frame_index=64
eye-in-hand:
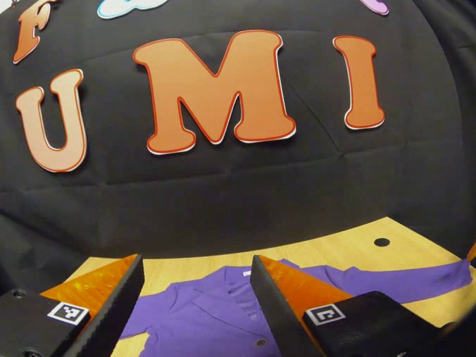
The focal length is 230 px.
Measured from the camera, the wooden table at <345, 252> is 25.3 inches away.
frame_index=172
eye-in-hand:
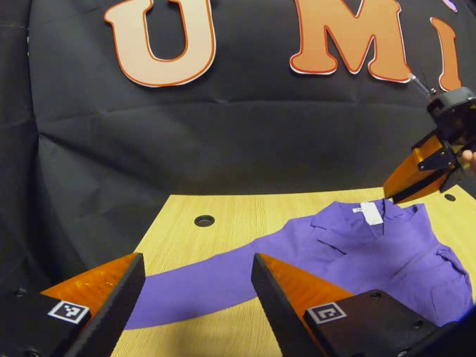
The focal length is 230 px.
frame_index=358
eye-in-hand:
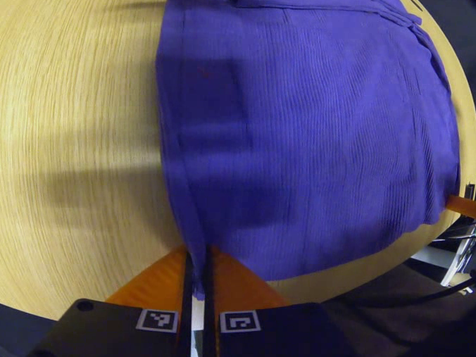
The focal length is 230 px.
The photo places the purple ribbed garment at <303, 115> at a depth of 6.1 inches.
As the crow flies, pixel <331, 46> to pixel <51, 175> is 10.2 inches.
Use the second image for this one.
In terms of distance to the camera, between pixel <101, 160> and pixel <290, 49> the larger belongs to pixel <101, 160>.
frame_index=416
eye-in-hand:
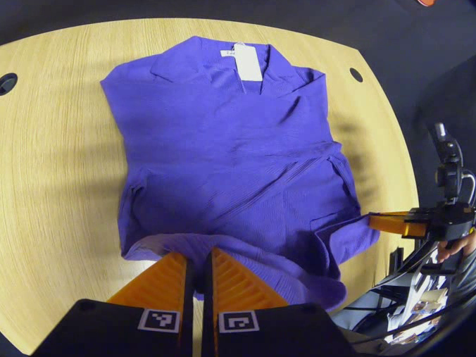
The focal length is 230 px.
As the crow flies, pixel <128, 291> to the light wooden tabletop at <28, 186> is 12.0 inches.
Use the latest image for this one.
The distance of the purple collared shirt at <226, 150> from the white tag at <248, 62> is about 9.2 inches.
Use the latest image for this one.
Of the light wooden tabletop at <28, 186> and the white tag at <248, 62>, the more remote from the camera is the white tag.
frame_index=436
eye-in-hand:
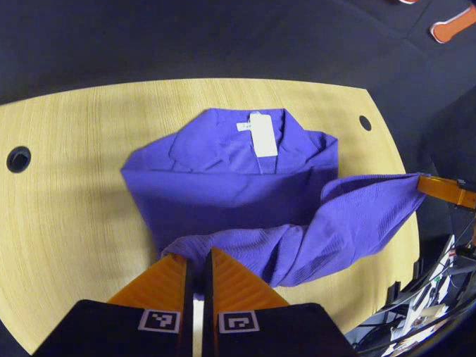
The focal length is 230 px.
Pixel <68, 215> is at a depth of 11.5 inches.
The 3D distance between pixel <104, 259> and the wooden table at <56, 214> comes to 4.8 inches.
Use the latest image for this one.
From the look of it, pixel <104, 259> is 11.7 inches from the camera.
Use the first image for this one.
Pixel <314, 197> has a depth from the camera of 26.5 inches.
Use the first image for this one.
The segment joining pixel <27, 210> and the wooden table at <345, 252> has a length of 45.0 inches.
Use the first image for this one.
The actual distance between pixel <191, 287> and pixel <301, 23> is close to 35.3 inches.
